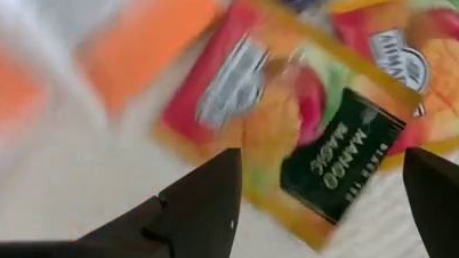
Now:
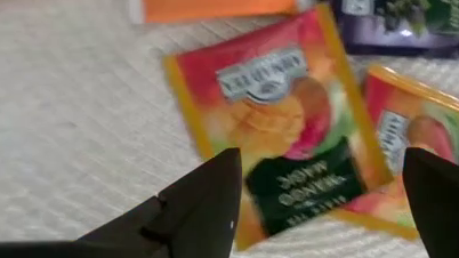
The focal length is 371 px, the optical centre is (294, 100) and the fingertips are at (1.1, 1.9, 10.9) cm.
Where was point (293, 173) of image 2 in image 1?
[320, 153]
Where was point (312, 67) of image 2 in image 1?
[272, 47]
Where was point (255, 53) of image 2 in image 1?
[214, 69]
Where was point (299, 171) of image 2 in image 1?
[324, 148]
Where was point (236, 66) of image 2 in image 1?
[207, 93]
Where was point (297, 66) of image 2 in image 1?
[257, 56]
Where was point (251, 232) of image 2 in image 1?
[318, 229]
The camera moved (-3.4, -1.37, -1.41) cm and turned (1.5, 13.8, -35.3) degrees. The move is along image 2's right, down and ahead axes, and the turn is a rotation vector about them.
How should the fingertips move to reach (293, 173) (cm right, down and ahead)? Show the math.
Same point in image 1: (320, 153)
Lens distortion: small
Without the rotation = (320, 153) rotated by (-1.5, -13.8, 35.3) degrees = (196, 142)
Shift in x = 196 − 293 = -97 px
Pixels from centre = 196 − 294 = -98 px
Depth = (focal length × move right − pixels from centre × move ahead) ÷ shift = (371 × (-3.4) − (-98) × (-1.41)) ÷ (-97) = (-1261.4 − 138.18) ÷ (-97) = -1399.58 ÷ (-97) = 14.4 cm
Right of the camera = (x − centre x) × depth ÷ focal length = (293 − 294) × 14.4 ÷ 371 = 0.0 cm
Down from the camera = (y − centre y) × depth ÷ focal length = (173 − 100) × 14.4 ÷ 371 = 2.8 cm
From the fingertips = (right, down, depth) − fingertips = (0.0, 2.8, 14.4) − (1.1, 1.9, 10.9) = (-1.1, 0.9, 3.5) cm
If I closed now, would that point be between the fingertips? no
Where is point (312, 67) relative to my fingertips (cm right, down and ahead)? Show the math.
Same point in image 1: (272, 47)
Lens distortion: small
Without the rotation = (272, 47) rotated by (-1.5, -13.8, 35.3) degrees = (219, 24)
Shift in x = 219 − 312 = -93 px
Pixels from centre = 219 − 294 = -75 px
Depth = (focal length × move right − pixels from centre × move ahead) ÷ shift = (371 × (-3.4) − (-75) × (-1.41)) ÷ (-93) = (-1261.4 − 105.75) ÷ (-93) = -1367.15 ÷ (-93) = 14.7 cm
Right of the camera = (x − centre x) × depth ÷ focal length = (312 − 294) × 14.7 ÷ 371 = 0.7 cm
Down from the camera = (y − centre y) × depth ÷ focal length = (67 − 100) × 14.7 ÷ 371 = -1.3 cm
From the fingertips = (right, down, depth) − fingertips = (0.7, -1.3, 14.7) − (1.1, 1.9, 10.9) = (-0.4, -3.2, 3.8) cm
If I closed now, would that point be between the fingertips? no
